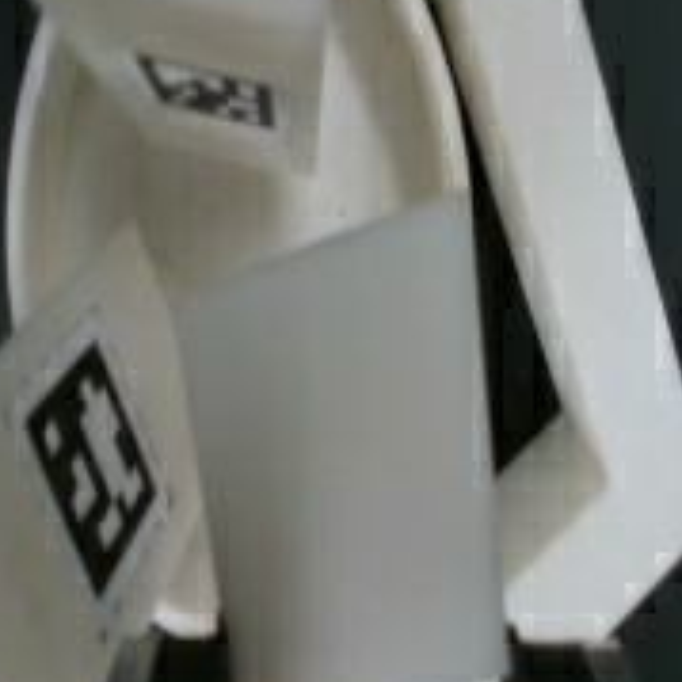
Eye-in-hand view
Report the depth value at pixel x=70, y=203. 156 mm
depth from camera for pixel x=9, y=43 150 mm
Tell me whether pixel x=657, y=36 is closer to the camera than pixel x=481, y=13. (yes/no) no
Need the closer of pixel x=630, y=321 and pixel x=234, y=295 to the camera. pixel x=234, y=295
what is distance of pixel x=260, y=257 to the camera 152 mm
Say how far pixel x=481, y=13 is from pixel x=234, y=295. 71 mm
